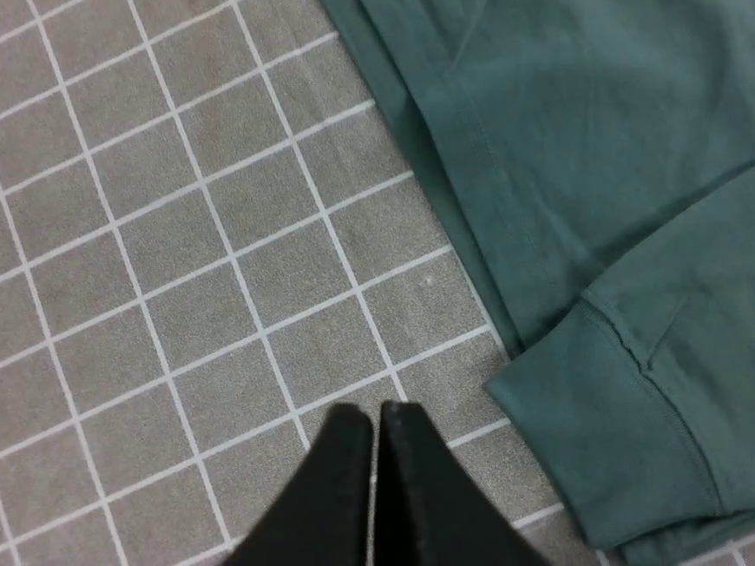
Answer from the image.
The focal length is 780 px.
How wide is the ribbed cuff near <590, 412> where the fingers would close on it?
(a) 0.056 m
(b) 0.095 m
(a) 0.056 m
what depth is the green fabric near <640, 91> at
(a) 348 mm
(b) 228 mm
(a) 348 mm
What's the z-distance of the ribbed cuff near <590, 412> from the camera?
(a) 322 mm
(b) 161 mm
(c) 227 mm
(a) 322 mm
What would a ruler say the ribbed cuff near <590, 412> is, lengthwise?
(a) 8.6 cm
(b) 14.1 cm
(a) 8.6 cm
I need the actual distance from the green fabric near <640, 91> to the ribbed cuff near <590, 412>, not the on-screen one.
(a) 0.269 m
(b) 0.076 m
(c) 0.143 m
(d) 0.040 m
(c) 0.143 m
